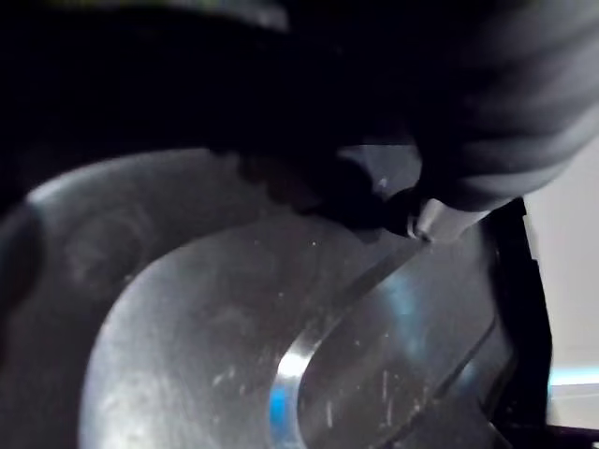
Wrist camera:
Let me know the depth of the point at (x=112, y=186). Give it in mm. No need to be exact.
61
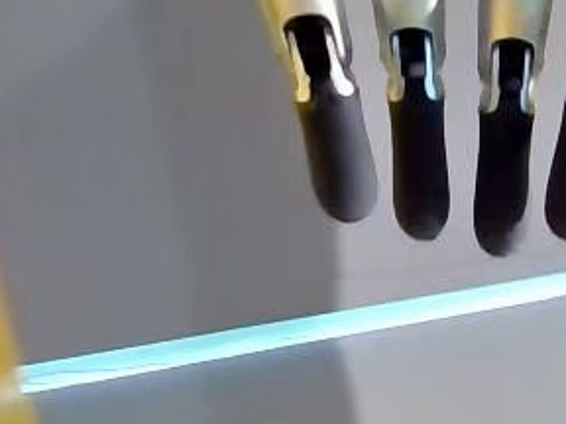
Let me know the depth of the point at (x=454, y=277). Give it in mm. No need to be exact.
791
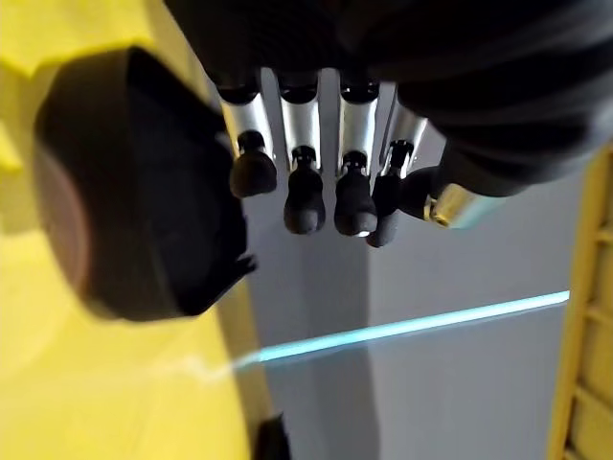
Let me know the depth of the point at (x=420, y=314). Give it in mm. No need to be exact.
863
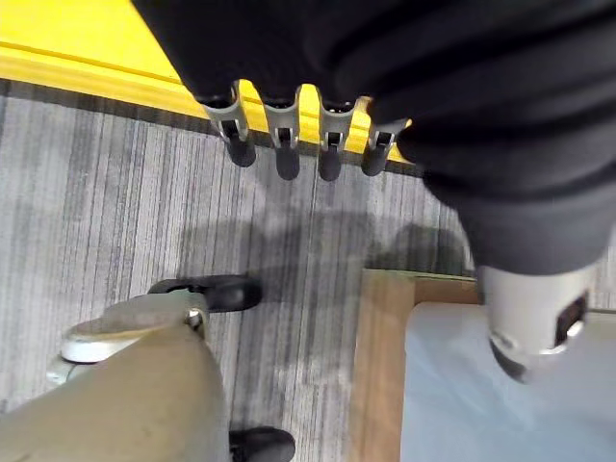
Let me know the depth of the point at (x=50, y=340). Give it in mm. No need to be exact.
480
